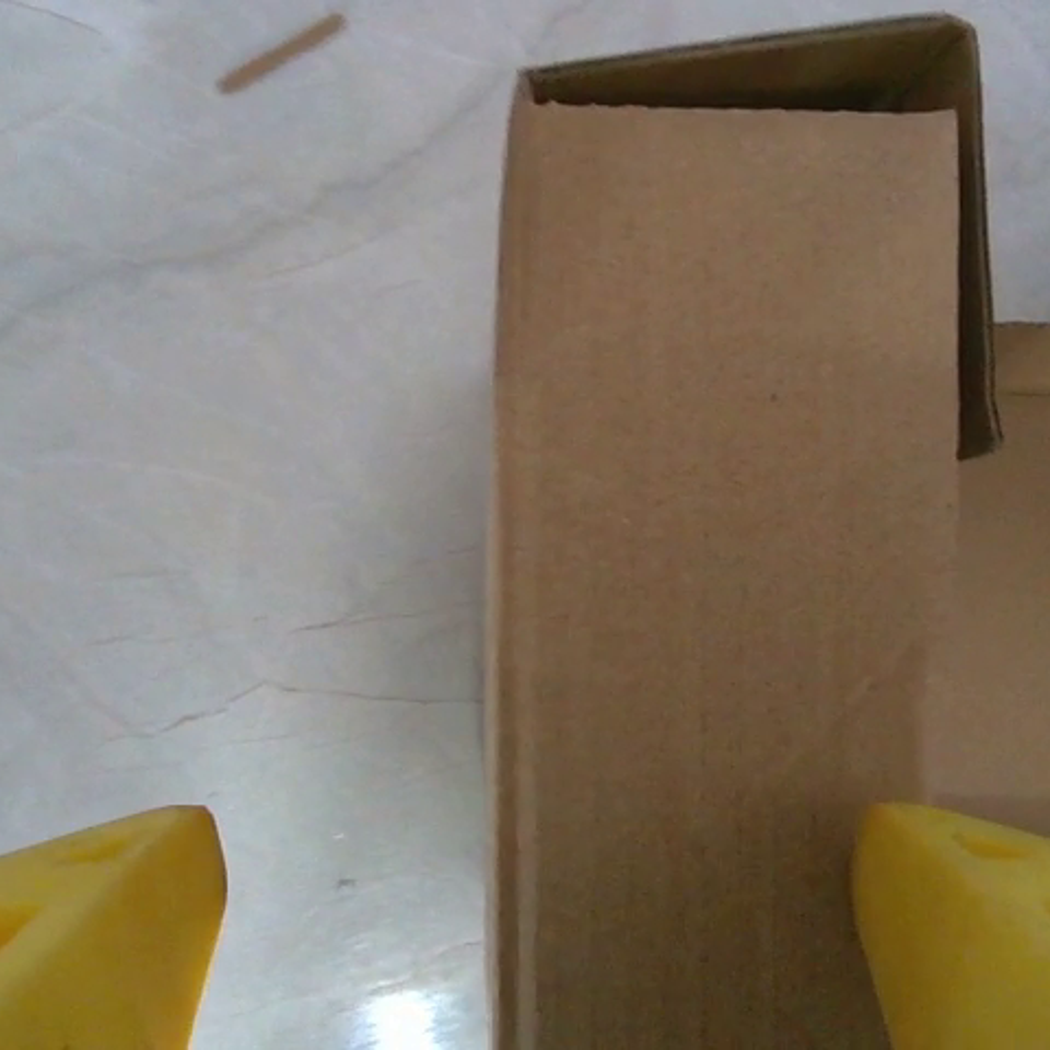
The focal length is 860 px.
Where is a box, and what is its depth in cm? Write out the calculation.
Pixel: (744, 392)
Endpoints: (493, 528), (954, 539)
Size in pixels = sqrt((954 - 493)**2 + (539 - 528)**2) = 461 px
Real size ~ 5.2 cm
Distance = focal length * real size / size in pixels = 860 * 5.2 / 461 = 9.7 cm
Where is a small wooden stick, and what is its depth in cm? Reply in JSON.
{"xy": [243, 71], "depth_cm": 23.5}
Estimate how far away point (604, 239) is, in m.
0.095
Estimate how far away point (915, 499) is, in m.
0.097
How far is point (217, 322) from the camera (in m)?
0.234
